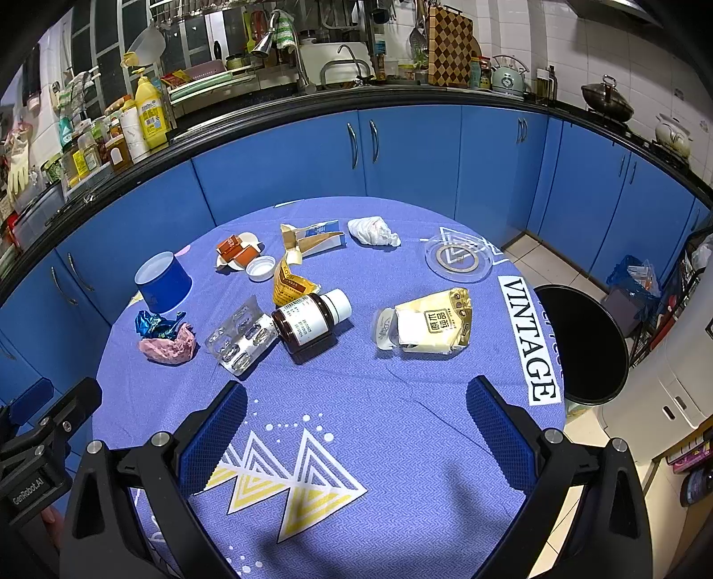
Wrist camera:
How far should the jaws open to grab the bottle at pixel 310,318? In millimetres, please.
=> 42 millimetres
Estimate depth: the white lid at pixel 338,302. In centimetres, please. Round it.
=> 25 centimetres
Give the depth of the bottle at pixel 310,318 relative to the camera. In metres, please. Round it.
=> 0.23 metres
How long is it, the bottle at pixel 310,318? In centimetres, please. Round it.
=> 7 centimetres
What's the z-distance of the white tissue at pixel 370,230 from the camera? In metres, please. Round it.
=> 0.34 metres
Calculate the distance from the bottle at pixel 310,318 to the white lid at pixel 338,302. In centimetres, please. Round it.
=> 3 centimetres
